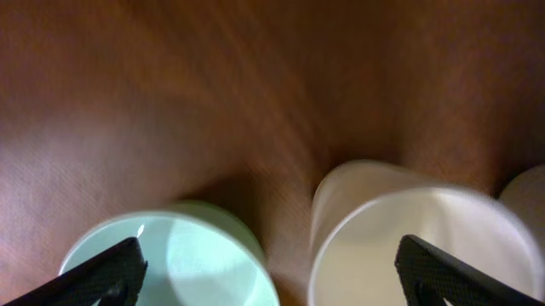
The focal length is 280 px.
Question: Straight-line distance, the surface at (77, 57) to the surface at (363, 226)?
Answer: I get 20.9 cm.

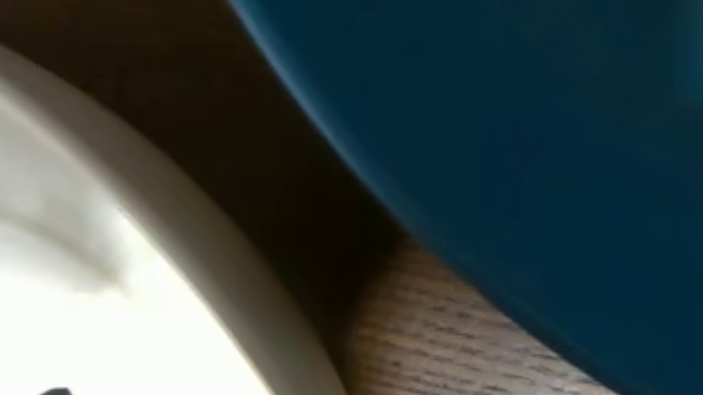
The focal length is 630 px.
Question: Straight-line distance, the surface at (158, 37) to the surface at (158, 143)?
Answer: I get 1.8 cm.

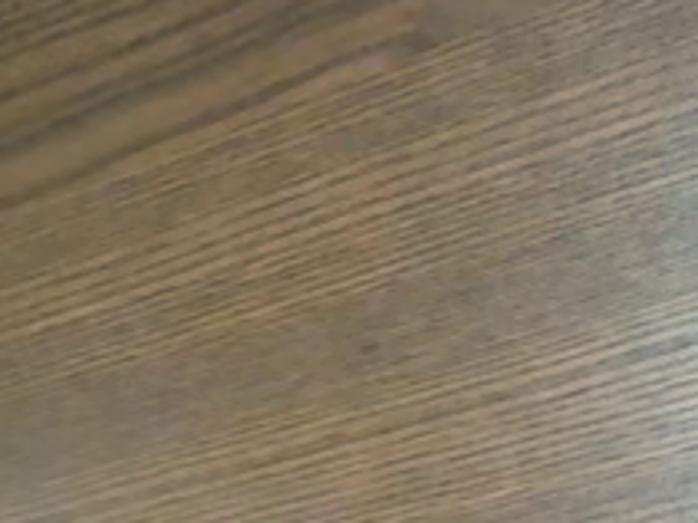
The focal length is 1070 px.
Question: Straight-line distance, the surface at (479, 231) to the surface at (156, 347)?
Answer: I get 7.1 cm.

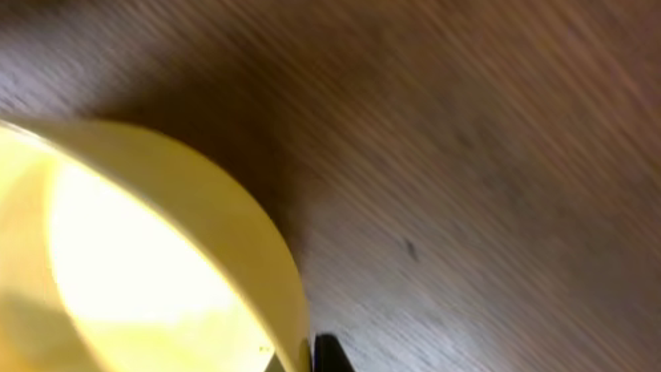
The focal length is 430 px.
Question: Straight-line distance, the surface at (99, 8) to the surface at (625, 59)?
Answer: I get 12.2 cm.

